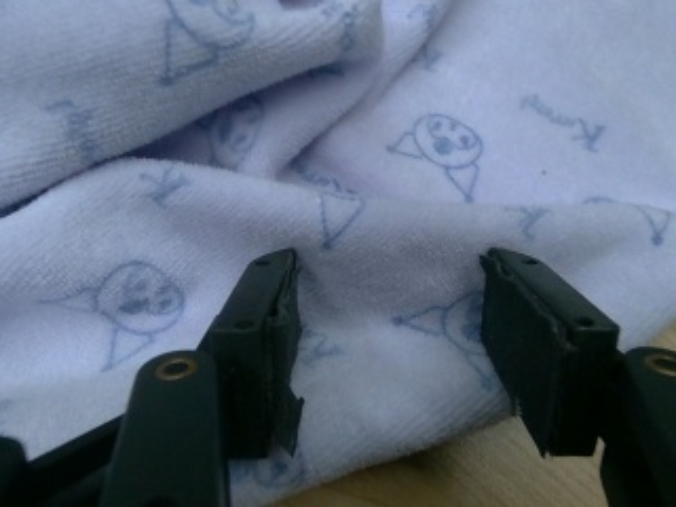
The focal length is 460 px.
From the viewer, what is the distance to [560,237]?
0.102m

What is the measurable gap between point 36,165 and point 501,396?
0.114 m

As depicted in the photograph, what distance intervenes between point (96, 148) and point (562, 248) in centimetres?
10.5

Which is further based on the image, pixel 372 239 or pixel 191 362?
pixel 372 239

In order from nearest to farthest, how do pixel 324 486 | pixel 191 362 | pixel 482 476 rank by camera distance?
pixel 191 362 → pixel 324 486 → pixel 482 476

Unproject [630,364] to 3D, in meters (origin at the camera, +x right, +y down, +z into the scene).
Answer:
(0.042, 0.016, 0.064)

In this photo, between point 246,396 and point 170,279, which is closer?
point 246,396

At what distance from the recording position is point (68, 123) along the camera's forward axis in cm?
11.3

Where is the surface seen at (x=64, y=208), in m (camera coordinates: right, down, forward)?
(-0.055, -0.009, 0.094)

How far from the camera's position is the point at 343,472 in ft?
0.286

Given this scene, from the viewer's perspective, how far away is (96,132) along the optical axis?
0.105m

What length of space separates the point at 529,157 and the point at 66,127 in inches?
4.80

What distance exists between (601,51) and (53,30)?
0.162m

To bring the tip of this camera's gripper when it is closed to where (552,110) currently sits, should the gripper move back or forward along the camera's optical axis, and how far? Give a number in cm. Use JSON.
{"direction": "forward", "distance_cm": 2.5}

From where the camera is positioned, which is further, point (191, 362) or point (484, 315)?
point (484, 315)

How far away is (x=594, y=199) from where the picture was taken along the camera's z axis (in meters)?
0.123

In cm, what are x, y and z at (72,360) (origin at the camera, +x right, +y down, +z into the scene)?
(-5.3, 2.1, 9.3)

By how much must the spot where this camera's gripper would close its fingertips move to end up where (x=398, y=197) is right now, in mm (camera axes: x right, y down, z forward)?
(3, -21, 7)

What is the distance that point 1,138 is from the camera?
0.111 meters

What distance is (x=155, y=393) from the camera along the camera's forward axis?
6.2cm

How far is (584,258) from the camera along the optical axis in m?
0.104

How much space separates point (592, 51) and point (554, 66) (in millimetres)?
18

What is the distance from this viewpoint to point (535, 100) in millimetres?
139

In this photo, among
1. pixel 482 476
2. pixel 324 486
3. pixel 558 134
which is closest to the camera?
pixel 324 486

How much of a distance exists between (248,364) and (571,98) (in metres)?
0.129

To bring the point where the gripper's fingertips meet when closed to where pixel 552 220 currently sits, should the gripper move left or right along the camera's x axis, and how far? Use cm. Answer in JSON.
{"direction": "right", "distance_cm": 3.6}

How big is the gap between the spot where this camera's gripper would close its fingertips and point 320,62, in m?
0.056
